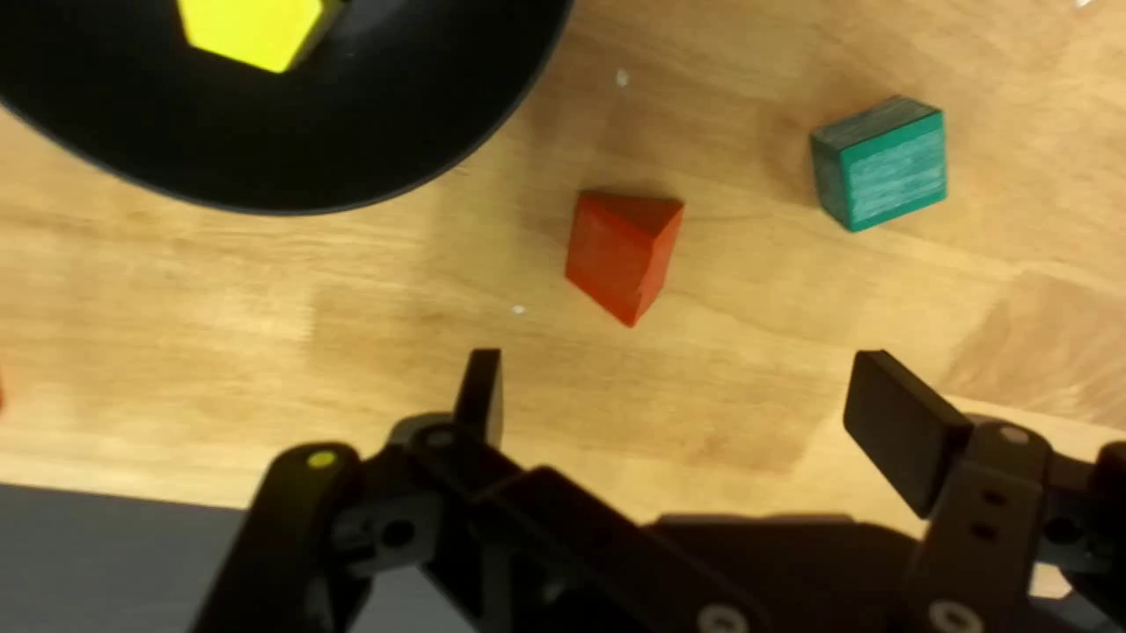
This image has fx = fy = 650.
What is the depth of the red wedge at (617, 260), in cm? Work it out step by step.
Actual span ≈ 4.8 cm
Edge pixels: (606, 309), (632, 195)
Apparent span = √((632 - 606)² + (309 - 195)²) = 117 px
Distance = focal length · actual span / apparent span = 650 · 4.8 / 117 = 26.7 cm
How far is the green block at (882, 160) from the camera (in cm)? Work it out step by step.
Actual span ≈ 4.4 cm
Edge pixels: (864, 111), (903, 215)
Apparent span = √((903 - 864)² + (215 - 111)²) = 111 px
Distance = focal length · actual span / apparent span = 650 · 4.4 / 111 = 25.8 cm
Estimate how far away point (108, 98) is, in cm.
18.7
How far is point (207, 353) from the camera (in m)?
0.286
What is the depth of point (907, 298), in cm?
31.6
